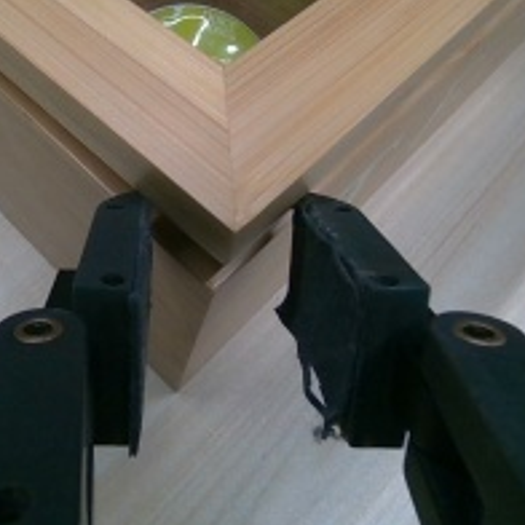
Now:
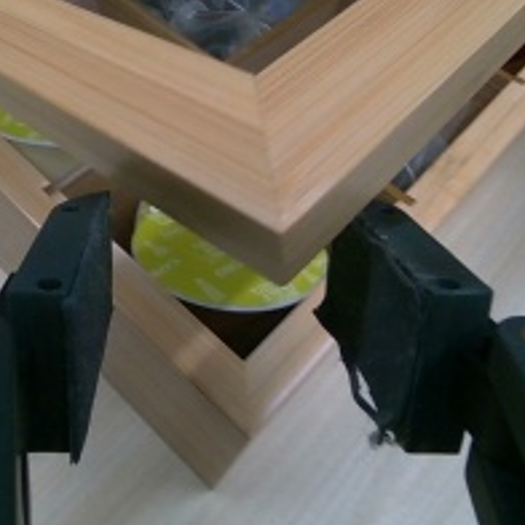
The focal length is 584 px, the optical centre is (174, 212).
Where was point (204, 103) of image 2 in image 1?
moved
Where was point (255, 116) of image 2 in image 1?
moved
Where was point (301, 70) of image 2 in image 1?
moved
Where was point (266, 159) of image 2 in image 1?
moved
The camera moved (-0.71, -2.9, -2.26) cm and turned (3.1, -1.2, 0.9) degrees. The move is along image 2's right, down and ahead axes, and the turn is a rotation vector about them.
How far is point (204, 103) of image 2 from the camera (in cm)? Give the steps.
Same point in image 1: it moved, so can't triangulate
Depth ≈ 9.1 cm
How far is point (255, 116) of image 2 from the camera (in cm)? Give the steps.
Same point in image 1: it moved, so can't triangulate
Depth ≈ 8.7 cm
